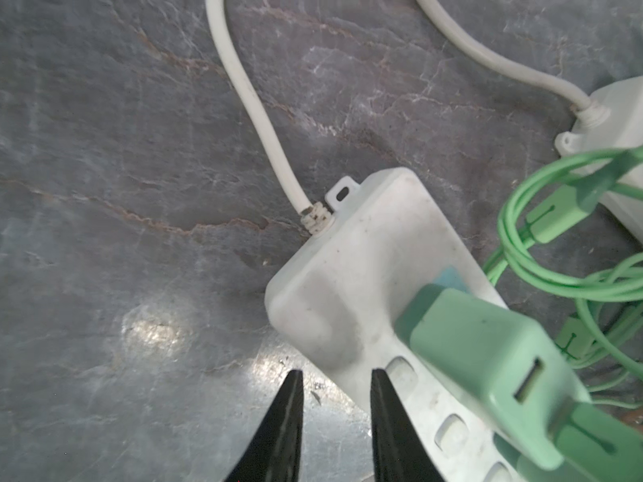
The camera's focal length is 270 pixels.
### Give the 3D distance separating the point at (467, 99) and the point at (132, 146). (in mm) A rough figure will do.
My estimate is 162 millimetres.

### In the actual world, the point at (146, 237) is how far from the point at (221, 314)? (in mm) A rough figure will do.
42 millimetres or so.

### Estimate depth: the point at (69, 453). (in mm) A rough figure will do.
Somewhere near 114 millimetres.

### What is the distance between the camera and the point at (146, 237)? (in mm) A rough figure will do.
112 millimetres, roughly.

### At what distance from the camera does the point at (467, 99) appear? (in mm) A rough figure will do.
Looks like 142 millimetres.

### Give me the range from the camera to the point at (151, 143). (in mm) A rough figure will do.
It's roughly 109 millimetres from the lens.

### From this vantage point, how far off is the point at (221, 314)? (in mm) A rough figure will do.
Around 123 millimetres.

